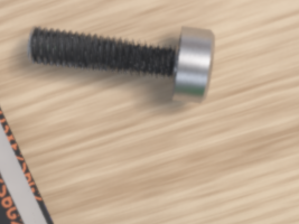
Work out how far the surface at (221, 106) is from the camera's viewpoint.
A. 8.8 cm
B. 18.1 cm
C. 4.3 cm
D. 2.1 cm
B.
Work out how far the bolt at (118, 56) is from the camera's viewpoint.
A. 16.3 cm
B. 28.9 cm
A.
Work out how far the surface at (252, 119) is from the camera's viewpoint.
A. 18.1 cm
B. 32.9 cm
A.
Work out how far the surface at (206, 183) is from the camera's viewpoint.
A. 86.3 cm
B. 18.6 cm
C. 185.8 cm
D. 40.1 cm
B.
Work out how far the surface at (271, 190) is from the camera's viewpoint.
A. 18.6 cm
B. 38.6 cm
A.
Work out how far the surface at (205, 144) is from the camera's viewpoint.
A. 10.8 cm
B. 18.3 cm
B.
